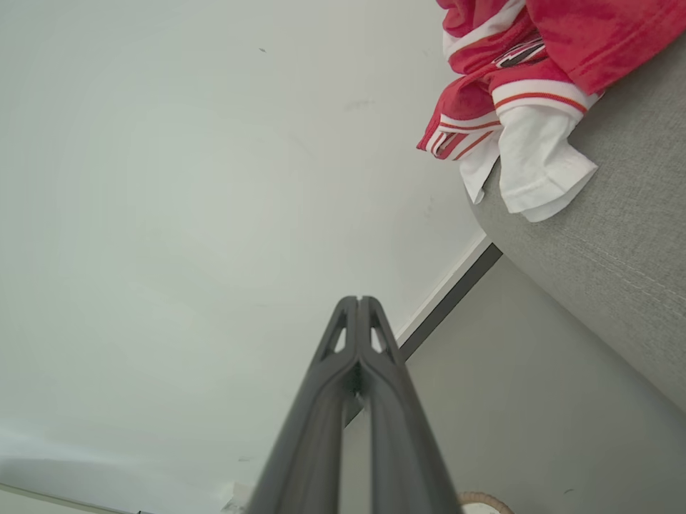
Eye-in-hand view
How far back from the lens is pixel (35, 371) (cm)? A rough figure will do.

75 cm

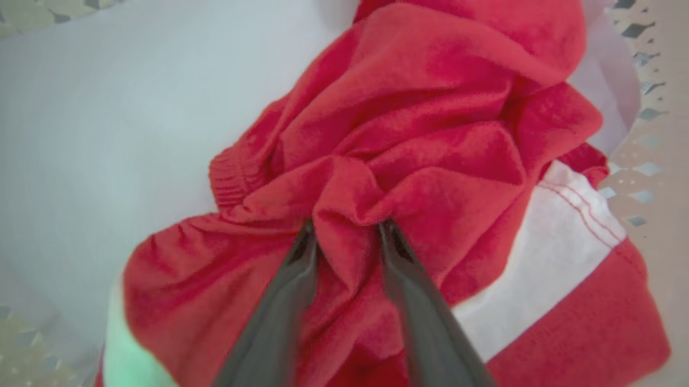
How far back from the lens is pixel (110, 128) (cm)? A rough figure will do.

12 cm

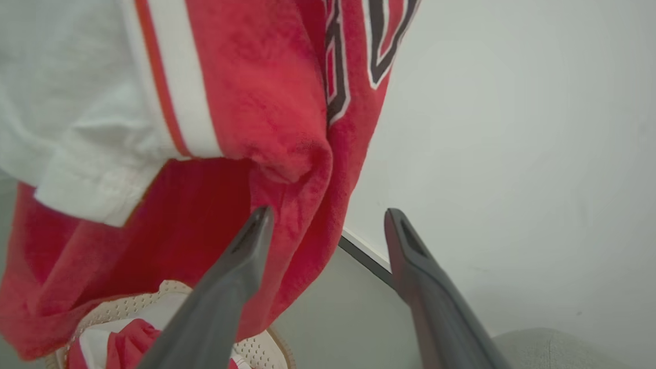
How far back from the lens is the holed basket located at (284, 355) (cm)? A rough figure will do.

40 cm

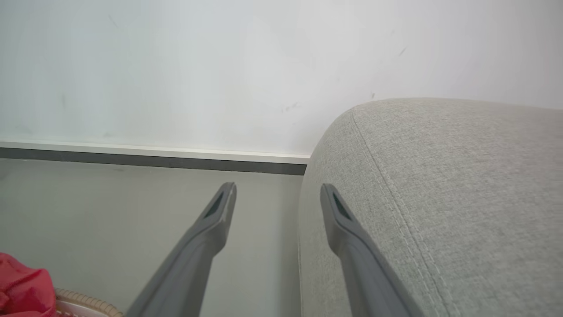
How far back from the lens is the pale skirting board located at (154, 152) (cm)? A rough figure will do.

59 cm

